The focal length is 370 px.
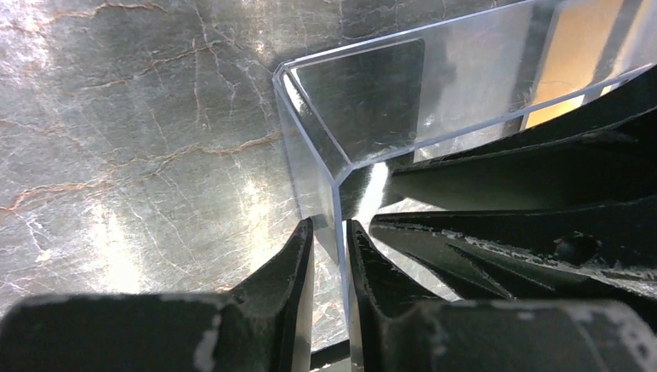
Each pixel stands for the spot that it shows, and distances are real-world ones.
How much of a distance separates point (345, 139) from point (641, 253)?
0.364ft

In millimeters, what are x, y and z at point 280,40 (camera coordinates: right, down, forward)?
(-16, -49, 124)

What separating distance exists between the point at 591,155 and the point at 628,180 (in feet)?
0.04

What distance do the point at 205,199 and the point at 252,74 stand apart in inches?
2.25

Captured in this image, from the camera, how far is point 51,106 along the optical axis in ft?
0.36

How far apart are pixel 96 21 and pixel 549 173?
139 millimetres

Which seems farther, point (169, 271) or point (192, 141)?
point (169, 271)

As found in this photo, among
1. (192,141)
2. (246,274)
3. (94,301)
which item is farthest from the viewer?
(246,274)

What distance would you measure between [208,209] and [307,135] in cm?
5.3

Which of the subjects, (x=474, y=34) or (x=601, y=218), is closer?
(x=601, y=218)

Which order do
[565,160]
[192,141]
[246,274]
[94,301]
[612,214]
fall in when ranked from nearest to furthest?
[94,301]
[612,214]
[565,160]
[192,141]
[246,274]

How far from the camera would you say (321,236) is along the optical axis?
203 millimetres

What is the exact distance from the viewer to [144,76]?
115mm

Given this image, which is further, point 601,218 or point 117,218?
point 117,218

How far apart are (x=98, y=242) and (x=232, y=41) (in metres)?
0.10

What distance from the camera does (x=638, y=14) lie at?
18.2 cm

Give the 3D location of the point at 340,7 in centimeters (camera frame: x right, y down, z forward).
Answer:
(0.4, -6.1, 12.5)

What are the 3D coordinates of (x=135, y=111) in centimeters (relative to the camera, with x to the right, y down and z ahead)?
(-6.3, -2.4, 12.0)

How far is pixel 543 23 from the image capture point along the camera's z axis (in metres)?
0.16

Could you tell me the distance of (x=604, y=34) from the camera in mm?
180

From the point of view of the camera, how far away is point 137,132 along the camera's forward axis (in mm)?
125

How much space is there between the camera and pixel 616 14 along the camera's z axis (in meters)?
0.18

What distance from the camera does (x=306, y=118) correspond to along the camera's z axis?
0.15 metres
